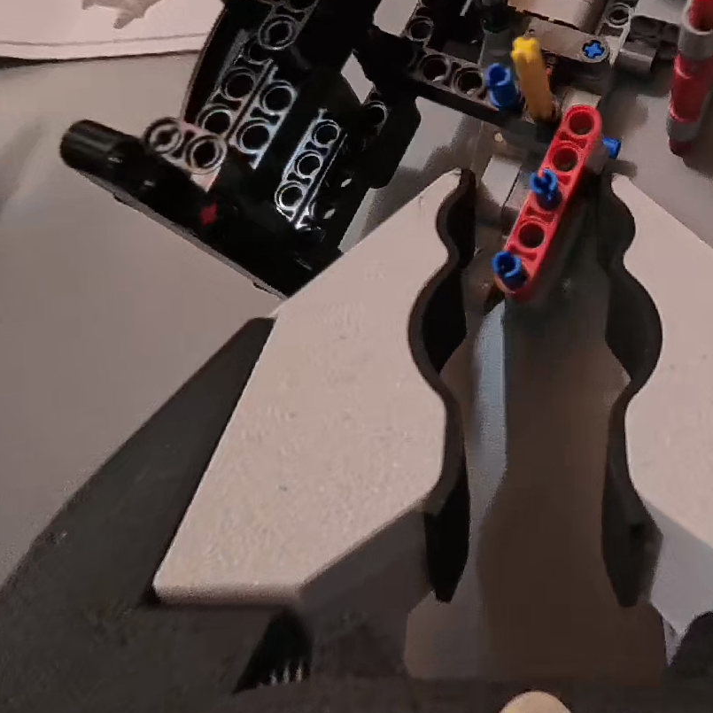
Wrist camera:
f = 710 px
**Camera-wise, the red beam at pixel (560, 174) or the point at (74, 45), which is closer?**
The red beam at pixel (560, 174).

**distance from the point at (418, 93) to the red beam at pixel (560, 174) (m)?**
Straight line: 0.037 m.

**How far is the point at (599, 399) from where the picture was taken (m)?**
That's 0.148 m.

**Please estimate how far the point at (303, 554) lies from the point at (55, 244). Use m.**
Roughly 0.193 m.

